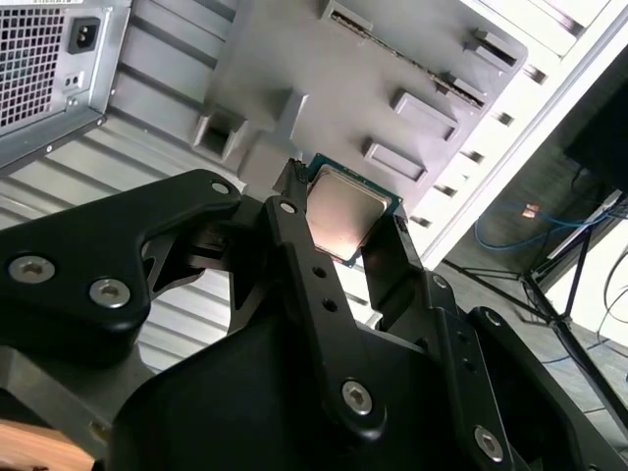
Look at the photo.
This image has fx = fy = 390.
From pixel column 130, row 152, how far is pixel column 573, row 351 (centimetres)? Approximately 122.2 cm.
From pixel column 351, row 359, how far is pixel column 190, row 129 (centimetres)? Approximately 32.6 cm.
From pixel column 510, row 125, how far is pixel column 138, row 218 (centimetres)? Approximately 34.5 cm.
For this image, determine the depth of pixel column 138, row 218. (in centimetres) About 8.3 cm from the camera.
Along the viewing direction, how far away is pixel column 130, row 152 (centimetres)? Looks like 36.5 cm.
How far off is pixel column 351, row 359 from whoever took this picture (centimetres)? That's 7.0 cm.
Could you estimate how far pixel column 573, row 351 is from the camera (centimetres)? Roughly 107.8 cm.
